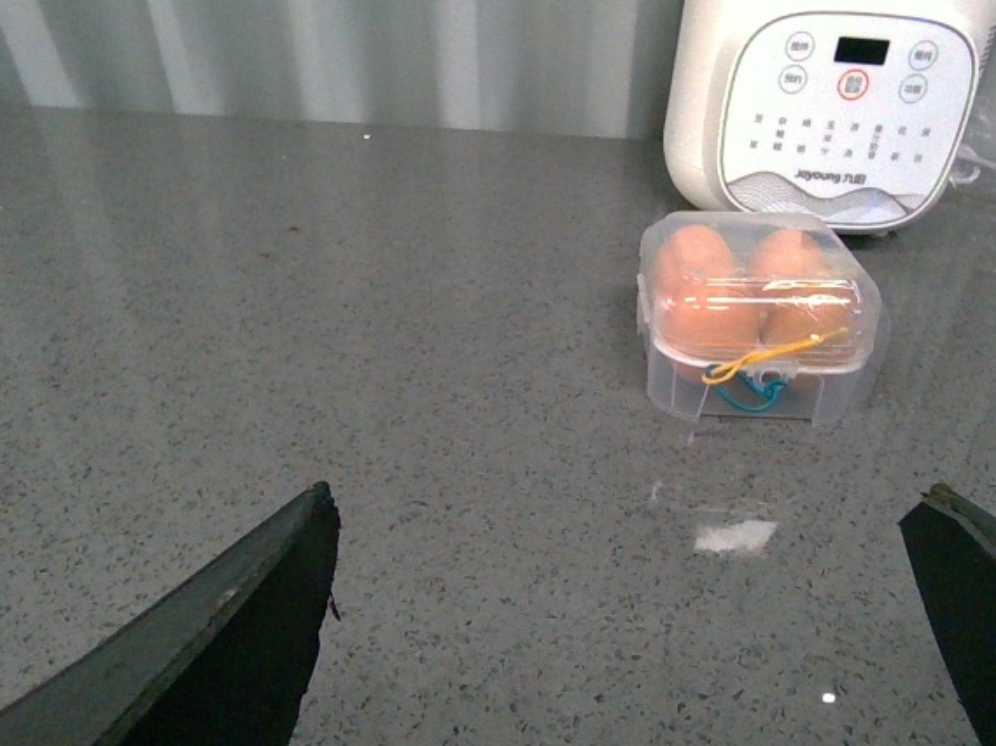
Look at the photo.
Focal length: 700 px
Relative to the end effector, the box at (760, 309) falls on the right.
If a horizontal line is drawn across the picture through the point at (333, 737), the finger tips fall above it.
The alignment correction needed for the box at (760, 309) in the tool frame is 77 mm to the right and 59 mm down.
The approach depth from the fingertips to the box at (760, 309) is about 190 mm.
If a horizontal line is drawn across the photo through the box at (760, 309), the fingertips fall below it.
